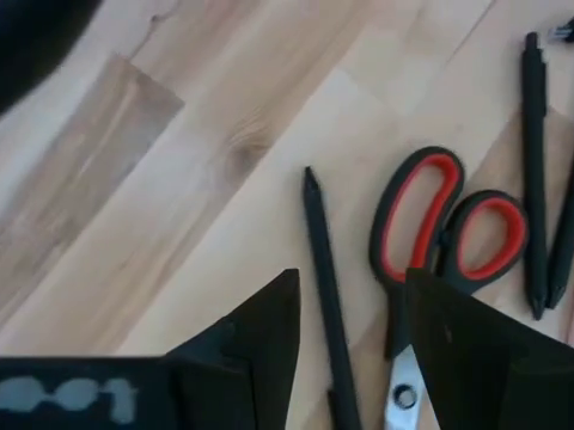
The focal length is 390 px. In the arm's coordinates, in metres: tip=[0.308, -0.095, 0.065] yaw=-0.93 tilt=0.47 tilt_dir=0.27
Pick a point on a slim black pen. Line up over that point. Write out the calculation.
Slim black pen: pixel (341, 394)
Spot straight below the gripper: (318, 273)
Offset right in the image: about 0.011 m
Offset up in the image: about -0.054 m
Image right, in the arm's axes = (cos(yaw), sin(yaw)) = (cos(-0.93), sin(-0.93)) = (0.598, -0.802)
Image up, in the arm's axes = (-sin(yaw), cos(yaw)) = (0.802, 0.598)
Move = offset right * image right + offset up * image up = 0.011 * (0.598, -0.802) + (-0.054) * (0.802, 0.598) = (-0.037, -0.041) m
New position = tip + move = (0.308, -0.095) + (-0.037, -0.041) = (0.271, -0.136) m
Distance to move = sqrt((-0.037)^2 + (-0.041)^2) = 0.055 m
Lined up before the move (within 0.02 m)? 0.055 >= 0.02, so no
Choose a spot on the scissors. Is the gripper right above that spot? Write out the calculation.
Scissors: pixel (437, 257)
Spot straight below the gripper: (318, 273)
Offset right in the image: about 0.057 m
Offset up in the image: about 0.008 m
Image right, in the arm's axes = (cos(yaw), sin(yaw)) = (cos(-0.93), sin(-0.93)) = (0.598, -0.802)
Image up, in the arm's axes = (-sin(yaw), cos(yaw)) = (0.802, 0.598)
Move = offset right * image right + offset up * image up = 0.057 * (0.598, -0.802) + 0.008 * (0.802, 0.598) = (0.041, -0.041) m
New position = tip + move = (0.308, -0.095) + (0.041, -0.041) = (0.349, -0.136) m
Distance to move = sqrt(0.041^2 + (-0.041)^2) = 0.058 m
Lined up (within 0.02 m)? 0.058 >= 0.02, so no
